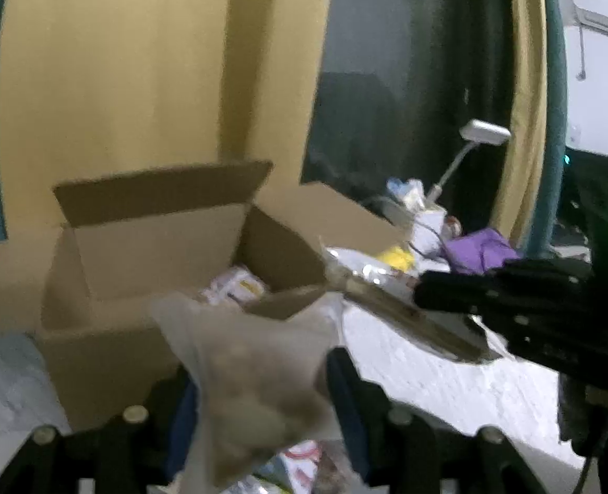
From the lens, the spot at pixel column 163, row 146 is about 16.1 inches away.
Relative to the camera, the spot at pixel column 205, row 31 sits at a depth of 14.3 inches.
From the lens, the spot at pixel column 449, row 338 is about 7.7 inches away.
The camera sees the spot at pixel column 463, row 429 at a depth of 11.0 inches.
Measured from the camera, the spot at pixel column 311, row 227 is 15.1 inches away.
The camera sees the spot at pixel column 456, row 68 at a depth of 34.3 inches.
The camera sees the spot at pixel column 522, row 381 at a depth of 13.6 inches.
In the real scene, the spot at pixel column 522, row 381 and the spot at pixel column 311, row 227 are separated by 14.4 inches, point to point.
